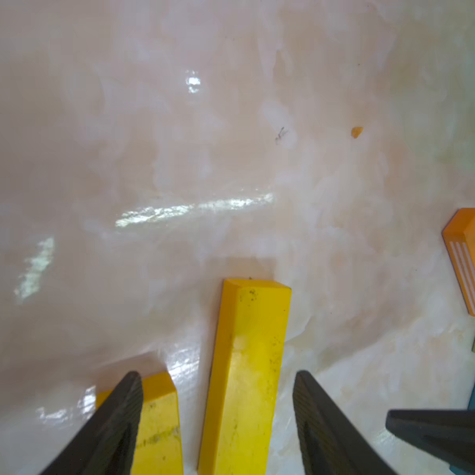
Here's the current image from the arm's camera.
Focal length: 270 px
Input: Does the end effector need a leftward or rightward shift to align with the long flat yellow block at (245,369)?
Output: Right
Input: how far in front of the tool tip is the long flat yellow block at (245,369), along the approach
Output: 16 mm
